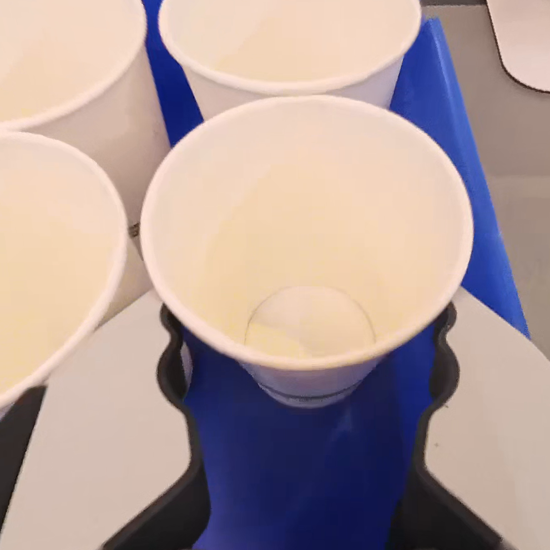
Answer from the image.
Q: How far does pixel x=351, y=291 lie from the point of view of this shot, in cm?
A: 16.4 centimeters
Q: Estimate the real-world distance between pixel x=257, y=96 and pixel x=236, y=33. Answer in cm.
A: 5.0 centimeters
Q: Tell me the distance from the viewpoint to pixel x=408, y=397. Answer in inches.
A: 7.7 inches
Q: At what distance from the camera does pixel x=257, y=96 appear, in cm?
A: 15.2 centimeters
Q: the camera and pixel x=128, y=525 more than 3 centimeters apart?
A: yes
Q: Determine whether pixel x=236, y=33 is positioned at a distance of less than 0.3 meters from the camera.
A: yes
